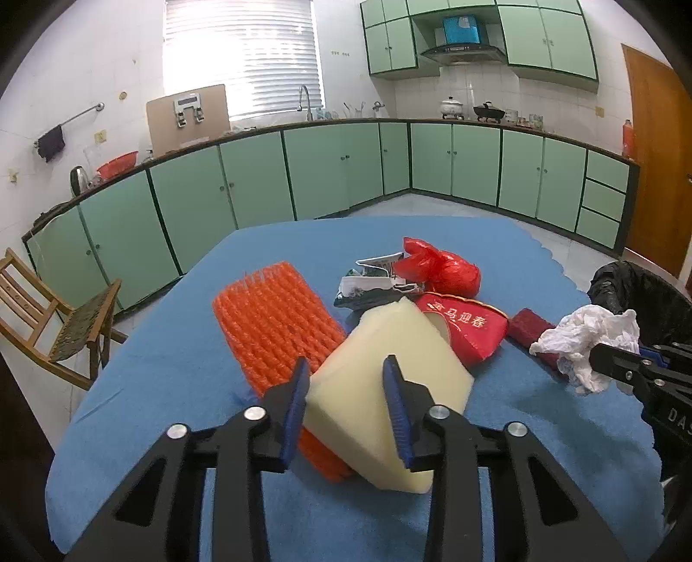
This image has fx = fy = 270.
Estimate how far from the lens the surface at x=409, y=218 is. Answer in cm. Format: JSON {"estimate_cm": 43.9}
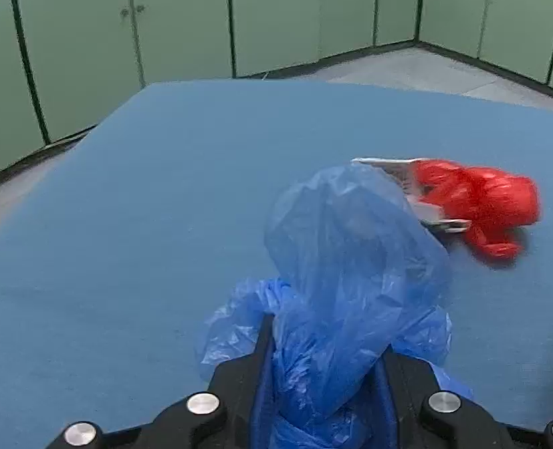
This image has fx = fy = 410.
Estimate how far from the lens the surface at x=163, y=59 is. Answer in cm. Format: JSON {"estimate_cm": 141.9}
